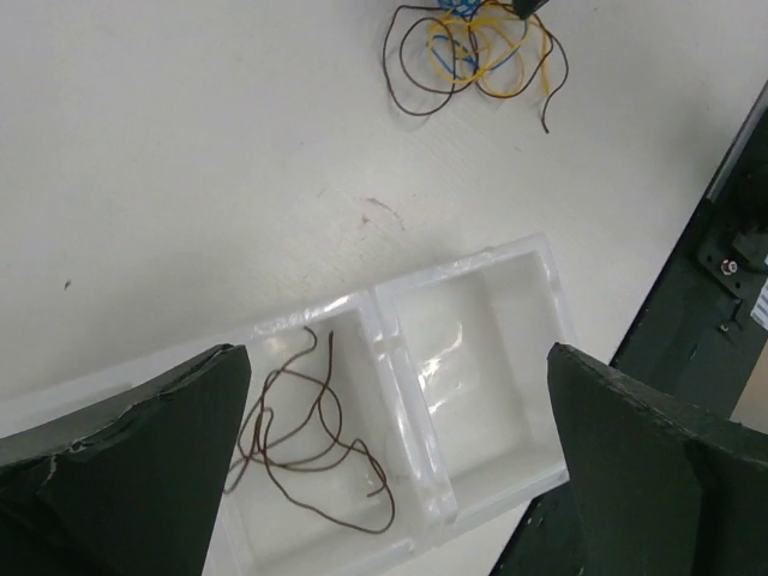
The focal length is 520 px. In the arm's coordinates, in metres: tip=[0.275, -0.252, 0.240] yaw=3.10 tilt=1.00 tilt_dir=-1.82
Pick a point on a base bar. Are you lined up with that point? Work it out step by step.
Base bar: pixel (726, 276)
Going straight down, the gripper lands at: (306, 348)
Gap right in the picture ≈ 0.382 m
Gap up in the picture ≈ 0.065 m
Picture right, in the arm's axes = (cos(yaw), sin(yaw)) = (cos(3.10), sin(3.10)) = (-0.999, 0.042)
Picture up, in the arm's axes = (-sin(yaw), cos(yaw)) = (-0.042, -0.999)
Move = gap right × picture right + gap up × picture up = 0.382 × (-0.999, 0.042) + 0.065 × (-0.042, -0.999) = (-0.384, -0.049) m
New position = tip + move = (0.275, -0.252) + (-0.384, -0.049) = (-0.109, -0.301) m
Distance to move = √((-0.384)² + (-0.049)²) = 0.387 m
Lined up (within 0.02 m)? 0.387 ≥ 0.02, so no
